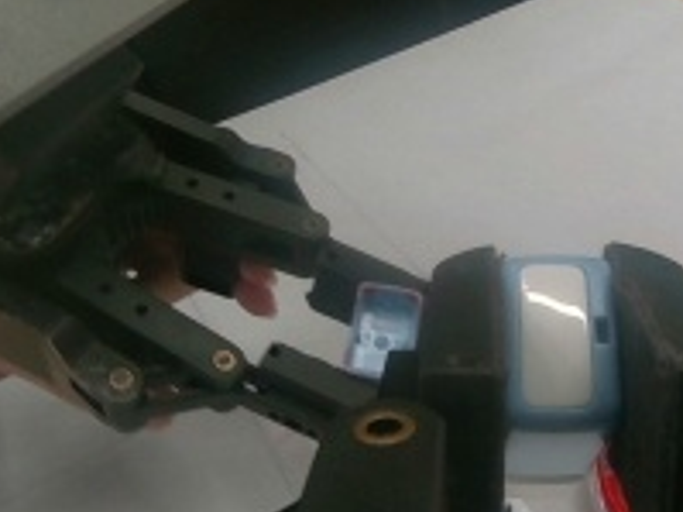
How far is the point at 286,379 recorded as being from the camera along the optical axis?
0.180 metres

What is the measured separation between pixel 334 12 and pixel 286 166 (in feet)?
3.399

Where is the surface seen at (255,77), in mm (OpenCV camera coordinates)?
(-127, -278, 1213)

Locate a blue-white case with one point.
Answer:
(554,335)

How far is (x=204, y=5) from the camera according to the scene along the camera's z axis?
114.7cm

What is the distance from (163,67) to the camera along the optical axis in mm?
1175

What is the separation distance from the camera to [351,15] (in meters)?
1.205

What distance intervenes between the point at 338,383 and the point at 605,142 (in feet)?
0.849

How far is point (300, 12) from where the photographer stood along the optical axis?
1182 millimetres

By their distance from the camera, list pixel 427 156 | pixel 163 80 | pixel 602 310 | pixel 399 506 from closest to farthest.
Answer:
pixel 399 506 < pixel 602 310 < pixel 427 156 < pixel 163 80

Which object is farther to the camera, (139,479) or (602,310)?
(139,479)

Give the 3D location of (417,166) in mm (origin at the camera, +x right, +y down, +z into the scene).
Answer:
(43, -49, 410)

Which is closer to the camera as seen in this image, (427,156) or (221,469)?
(221,469)

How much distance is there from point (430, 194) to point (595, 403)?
30.7 centimetres

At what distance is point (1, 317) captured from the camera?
17.8cm

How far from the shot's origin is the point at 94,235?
19.7 cm

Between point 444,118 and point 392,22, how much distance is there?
84.0 cm

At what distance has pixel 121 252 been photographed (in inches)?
9.24
